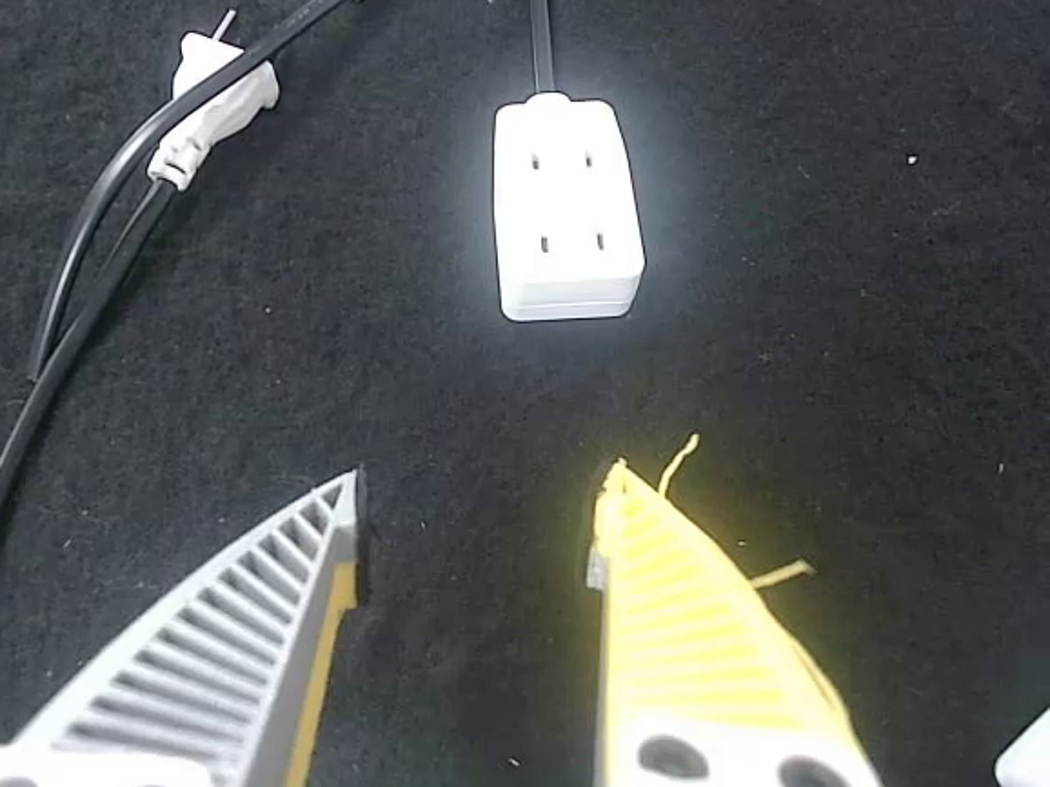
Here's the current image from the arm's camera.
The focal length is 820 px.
To pick up the white outlet block, how wide is it across? Roughly is fine.
31mm
Using depth, how far is the white outlet block @ (569, 209) from the loose plug @ (238, 104)? Roughly is fine.
85mm
the depth at the white outlet block? Roughly is fine.
176mm
